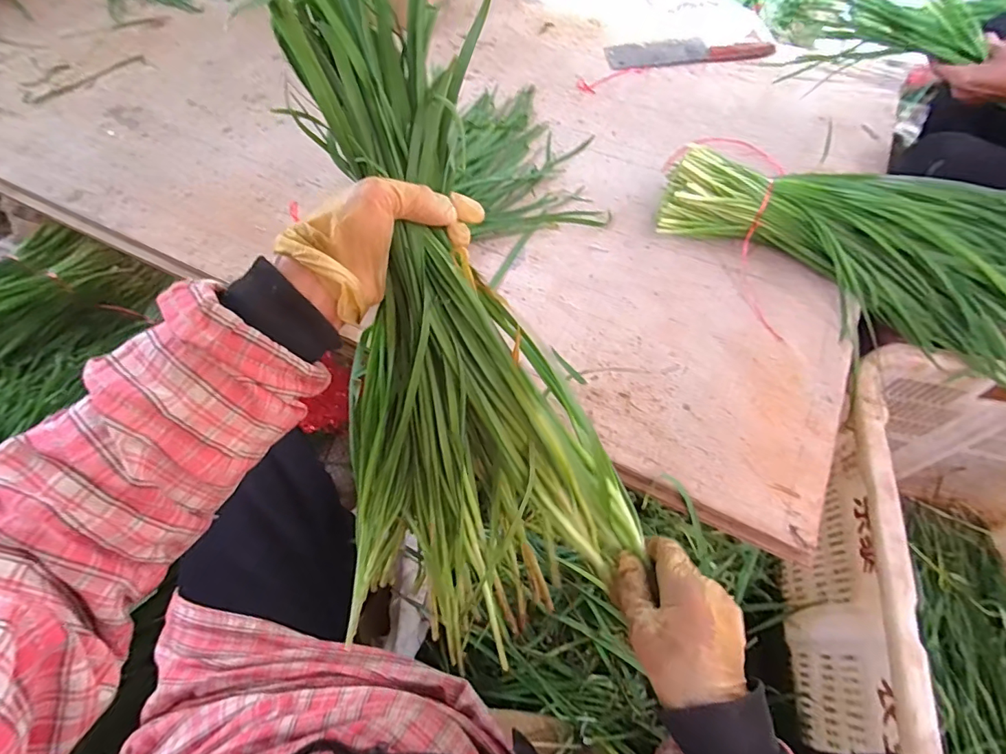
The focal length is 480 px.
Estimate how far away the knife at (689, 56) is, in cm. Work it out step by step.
Edges: (605, 58), (774, 45)
True size across the view ~ 31.6 cm
Apparent size = sqrt((774 - 605)**2 + (58 - 45)**2) = 169 px
Distance = focal length * true size / apparent size = 480 * 31.6 / 169 = 89.8 cm
